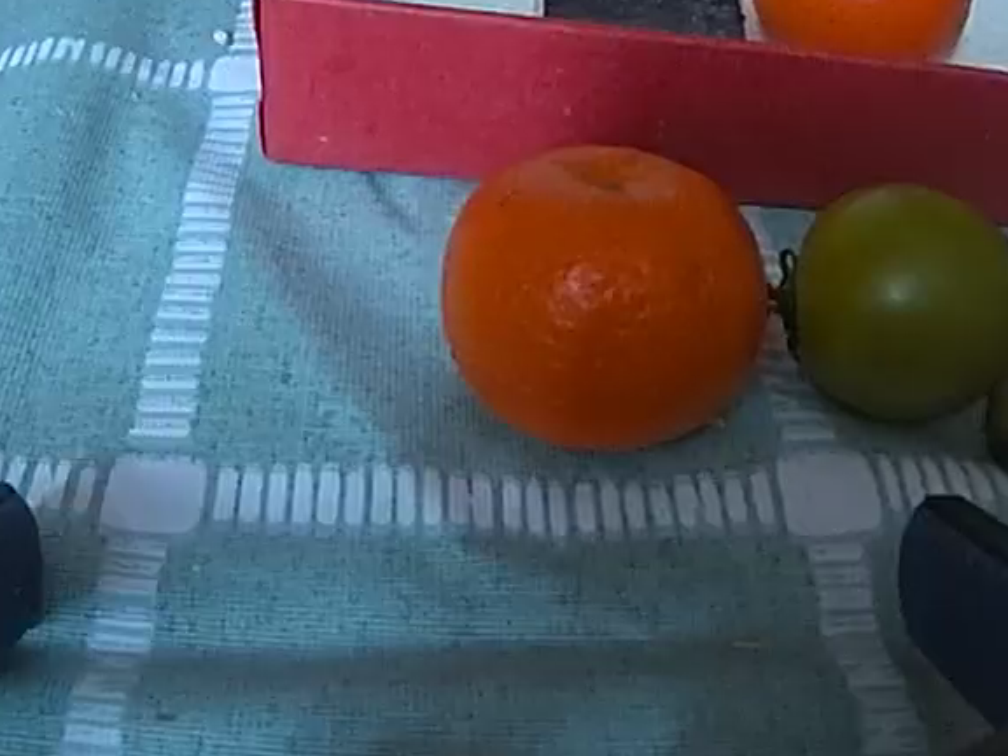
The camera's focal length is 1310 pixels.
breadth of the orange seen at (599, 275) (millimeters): 43
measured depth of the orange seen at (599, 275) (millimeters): 160
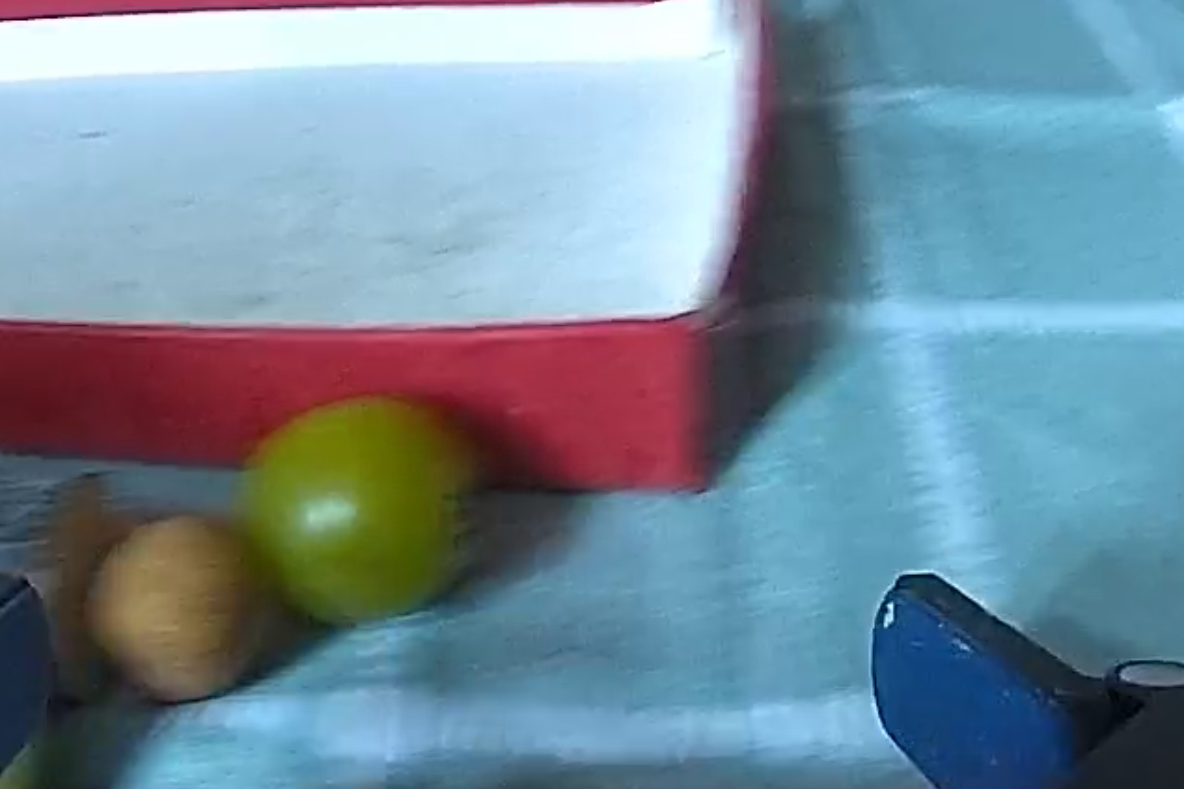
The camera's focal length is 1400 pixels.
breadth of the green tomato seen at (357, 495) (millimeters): 35
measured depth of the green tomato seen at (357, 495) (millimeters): 200
